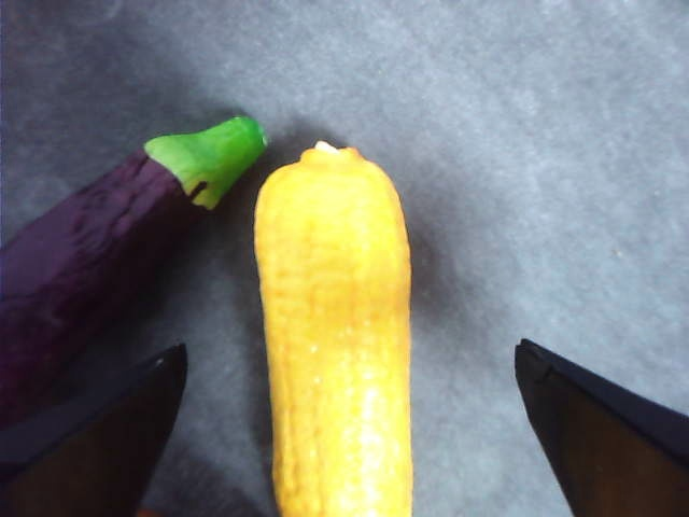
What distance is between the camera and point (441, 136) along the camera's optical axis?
166mm

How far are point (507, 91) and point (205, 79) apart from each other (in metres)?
0.101

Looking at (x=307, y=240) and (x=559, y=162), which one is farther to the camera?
(x=559, y=162)

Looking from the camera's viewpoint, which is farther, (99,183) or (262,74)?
(262,74)

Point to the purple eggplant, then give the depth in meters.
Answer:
[97, 249], 0.133 meters

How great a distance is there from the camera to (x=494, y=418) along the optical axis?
0.552 ft

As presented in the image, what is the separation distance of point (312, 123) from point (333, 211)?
1.91 inches

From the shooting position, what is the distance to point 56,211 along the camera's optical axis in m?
0.137

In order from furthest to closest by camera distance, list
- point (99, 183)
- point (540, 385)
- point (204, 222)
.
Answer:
point (204, 222)
point (99, 183)
point (540, 385)

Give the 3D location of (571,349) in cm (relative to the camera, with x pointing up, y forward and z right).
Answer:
(-3.1, 17.0, 7.6)

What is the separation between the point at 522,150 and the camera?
168mm

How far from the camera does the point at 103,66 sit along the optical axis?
0.516ft

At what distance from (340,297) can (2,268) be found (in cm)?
9.0

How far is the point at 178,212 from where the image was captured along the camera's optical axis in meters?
0.141

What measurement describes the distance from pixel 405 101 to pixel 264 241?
0.236 feet

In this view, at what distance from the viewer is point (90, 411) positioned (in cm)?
9.2

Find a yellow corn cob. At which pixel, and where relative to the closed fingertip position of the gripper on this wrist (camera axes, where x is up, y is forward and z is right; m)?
(336,334), offset (0.007, -0.007, -0.004)

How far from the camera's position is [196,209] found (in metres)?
0.145

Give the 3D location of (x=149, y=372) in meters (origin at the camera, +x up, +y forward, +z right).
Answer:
(-0.026, 0.112, -0.046)
